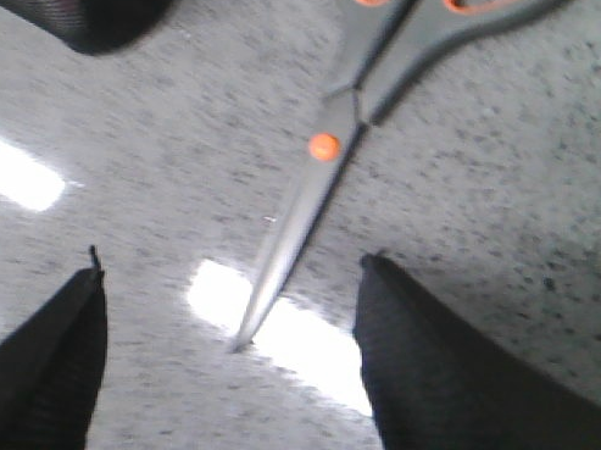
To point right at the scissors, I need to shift 2 inches right and 1 inch up.
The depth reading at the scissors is 8 inches.
